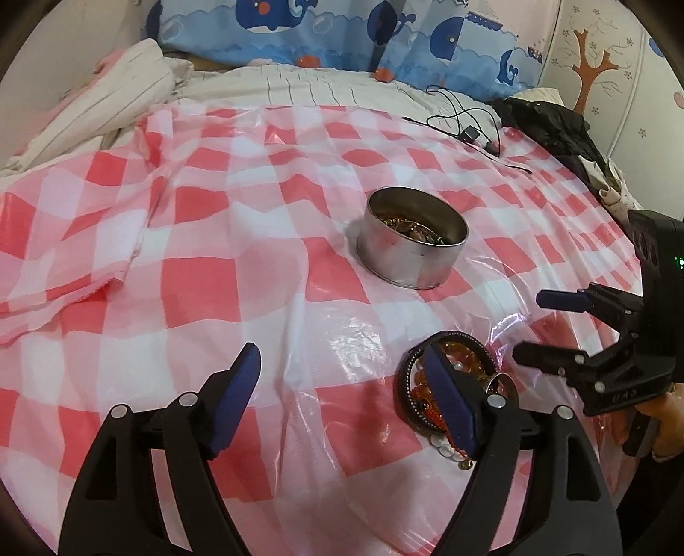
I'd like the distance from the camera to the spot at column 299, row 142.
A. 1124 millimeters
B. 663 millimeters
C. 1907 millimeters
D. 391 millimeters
D
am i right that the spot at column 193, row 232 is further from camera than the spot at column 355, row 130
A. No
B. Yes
A
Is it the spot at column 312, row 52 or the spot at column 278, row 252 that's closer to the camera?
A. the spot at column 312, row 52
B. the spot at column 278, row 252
B
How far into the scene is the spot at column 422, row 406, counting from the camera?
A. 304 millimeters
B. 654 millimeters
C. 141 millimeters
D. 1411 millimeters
C
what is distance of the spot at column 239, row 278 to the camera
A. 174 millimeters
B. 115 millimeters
A
